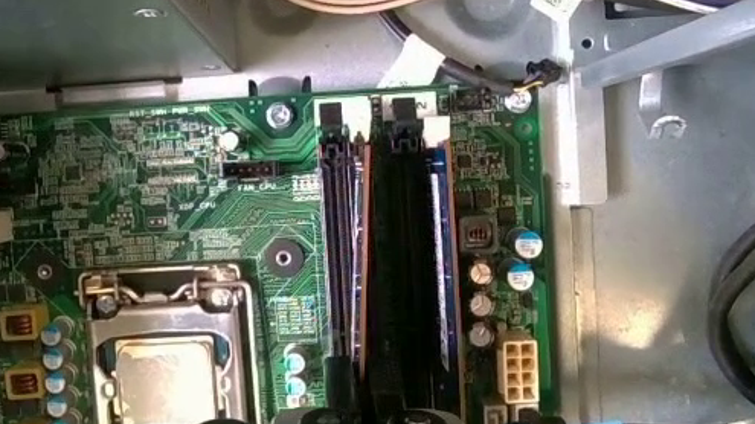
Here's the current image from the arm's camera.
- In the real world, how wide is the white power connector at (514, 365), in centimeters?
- 1.2cm
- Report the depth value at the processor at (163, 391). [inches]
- 7.2in
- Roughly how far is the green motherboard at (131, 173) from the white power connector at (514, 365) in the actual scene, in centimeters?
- 12.8cm
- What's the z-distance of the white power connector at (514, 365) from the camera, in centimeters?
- 17.6cm
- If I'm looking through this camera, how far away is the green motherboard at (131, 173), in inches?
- 7.3in
